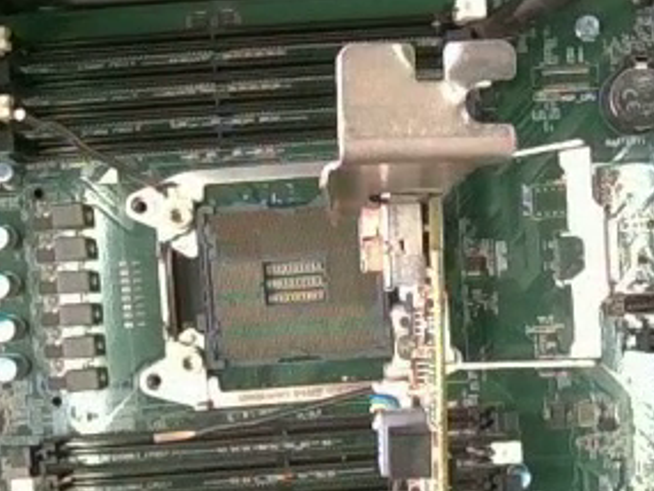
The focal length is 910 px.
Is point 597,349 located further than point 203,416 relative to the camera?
No

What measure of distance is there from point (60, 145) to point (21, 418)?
88 mm

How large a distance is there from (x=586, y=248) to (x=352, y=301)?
78 mm

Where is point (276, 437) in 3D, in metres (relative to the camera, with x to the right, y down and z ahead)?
(-0.016, 0.061, 0.284)

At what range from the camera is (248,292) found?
28.8 cm

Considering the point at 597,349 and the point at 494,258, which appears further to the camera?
the point at 494,258

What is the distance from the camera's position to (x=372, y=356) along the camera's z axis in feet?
0.941

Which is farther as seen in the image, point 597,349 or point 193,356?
point 193,356

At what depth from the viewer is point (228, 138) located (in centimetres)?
29.4

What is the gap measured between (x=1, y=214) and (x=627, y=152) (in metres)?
0.201

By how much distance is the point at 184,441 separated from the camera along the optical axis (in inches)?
11.19

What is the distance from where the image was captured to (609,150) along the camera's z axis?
0.294 m

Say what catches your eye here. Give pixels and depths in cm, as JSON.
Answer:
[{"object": "CPU socket", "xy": [271, 281], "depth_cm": 28.9}]

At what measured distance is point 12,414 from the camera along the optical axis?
0.287 metres

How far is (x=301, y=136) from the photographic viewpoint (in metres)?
0.294

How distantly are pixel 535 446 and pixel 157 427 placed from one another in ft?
0.402

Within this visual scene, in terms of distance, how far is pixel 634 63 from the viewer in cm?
29.1

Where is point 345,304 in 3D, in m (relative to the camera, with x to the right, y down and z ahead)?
(0.006, 0.019, 0.288)
